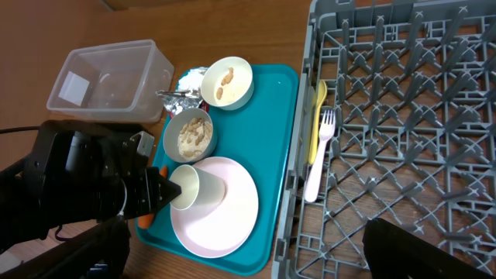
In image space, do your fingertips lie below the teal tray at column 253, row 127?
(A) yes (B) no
(A)
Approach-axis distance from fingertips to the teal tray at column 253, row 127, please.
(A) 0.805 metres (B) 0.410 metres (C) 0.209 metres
(B)
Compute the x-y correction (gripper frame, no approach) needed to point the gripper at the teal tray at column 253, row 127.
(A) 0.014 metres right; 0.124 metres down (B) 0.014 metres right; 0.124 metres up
(A)
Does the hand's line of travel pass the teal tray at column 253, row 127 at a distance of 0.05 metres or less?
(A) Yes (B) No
(B)
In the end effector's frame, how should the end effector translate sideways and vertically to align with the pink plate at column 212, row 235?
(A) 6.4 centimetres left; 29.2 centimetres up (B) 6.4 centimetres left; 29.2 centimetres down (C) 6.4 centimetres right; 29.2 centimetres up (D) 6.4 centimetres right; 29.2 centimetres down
(B)
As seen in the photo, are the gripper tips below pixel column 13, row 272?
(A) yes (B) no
(B)
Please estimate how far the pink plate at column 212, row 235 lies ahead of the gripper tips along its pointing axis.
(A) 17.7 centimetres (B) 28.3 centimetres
(B)
